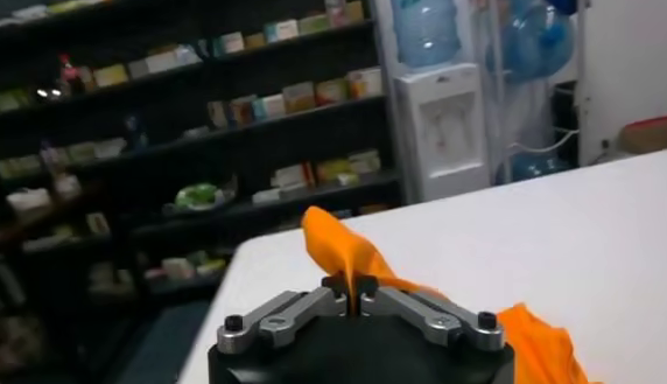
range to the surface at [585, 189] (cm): 58
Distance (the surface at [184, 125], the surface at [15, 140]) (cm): 91
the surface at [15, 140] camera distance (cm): 198
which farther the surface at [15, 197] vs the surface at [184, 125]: surface at [184, 125]
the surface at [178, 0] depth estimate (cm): 172
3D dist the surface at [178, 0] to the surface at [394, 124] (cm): 114
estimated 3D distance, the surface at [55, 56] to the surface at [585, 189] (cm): 228
